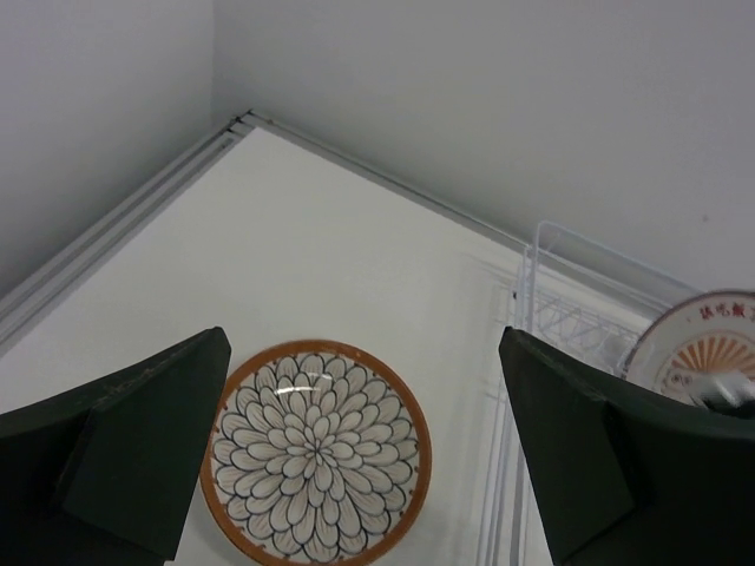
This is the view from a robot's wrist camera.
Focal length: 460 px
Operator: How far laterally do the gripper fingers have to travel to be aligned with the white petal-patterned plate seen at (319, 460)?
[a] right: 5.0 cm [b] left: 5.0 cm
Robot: [b] left: 5.0 cm
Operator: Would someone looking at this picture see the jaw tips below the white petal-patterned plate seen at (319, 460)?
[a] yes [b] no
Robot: [b] no
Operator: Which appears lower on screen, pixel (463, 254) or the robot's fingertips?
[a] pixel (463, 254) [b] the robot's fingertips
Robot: [b] the robot's fingertips
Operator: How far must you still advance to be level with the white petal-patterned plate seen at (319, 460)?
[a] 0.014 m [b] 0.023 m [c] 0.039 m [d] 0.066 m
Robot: [d] 0.066 m
